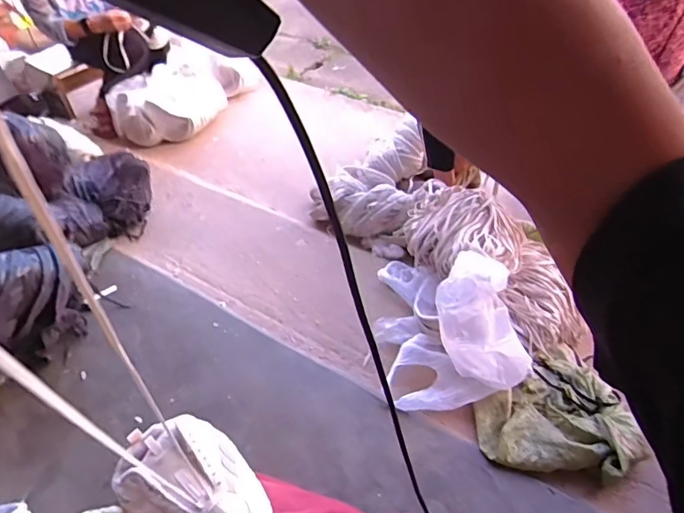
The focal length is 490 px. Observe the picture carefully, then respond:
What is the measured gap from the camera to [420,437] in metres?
1.065

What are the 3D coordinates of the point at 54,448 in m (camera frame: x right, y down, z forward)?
(-0.641, 0.429, 1.113)

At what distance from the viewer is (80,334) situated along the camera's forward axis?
1309mm

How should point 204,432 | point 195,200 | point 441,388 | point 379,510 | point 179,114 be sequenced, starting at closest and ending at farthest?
point 204,432
point 379,510
point 441,388
point 195,200
point 179,114

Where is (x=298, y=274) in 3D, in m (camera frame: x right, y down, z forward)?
(-0.125, 0.053, 1.434)

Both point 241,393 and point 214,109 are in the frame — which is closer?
point 241,393

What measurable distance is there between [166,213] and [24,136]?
0.458m

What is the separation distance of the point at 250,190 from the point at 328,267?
52.3cm

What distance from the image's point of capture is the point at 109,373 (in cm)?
126.7

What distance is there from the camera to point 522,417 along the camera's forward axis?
102.0 centimetres

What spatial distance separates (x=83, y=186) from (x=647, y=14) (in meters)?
1.527

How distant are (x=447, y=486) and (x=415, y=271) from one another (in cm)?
55.3

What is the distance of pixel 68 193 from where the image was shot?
1.520m

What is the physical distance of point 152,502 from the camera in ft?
1.867

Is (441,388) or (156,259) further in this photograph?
(156,259)

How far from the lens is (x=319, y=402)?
109.3 cm

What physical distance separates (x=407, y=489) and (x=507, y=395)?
0.948 feet

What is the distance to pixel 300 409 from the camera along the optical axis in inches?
42.34

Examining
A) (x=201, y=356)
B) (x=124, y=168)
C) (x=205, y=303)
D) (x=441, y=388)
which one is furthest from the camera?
(x=124, y=168)

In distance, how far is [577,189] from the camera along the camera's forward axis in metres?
0.211

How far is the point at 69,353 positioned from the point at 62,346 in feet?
0.089

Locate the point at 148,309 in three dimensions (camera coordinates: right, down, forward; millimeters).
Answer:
(-530, 146, 1361)

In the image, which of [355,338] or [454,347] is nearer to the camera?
[454,347]
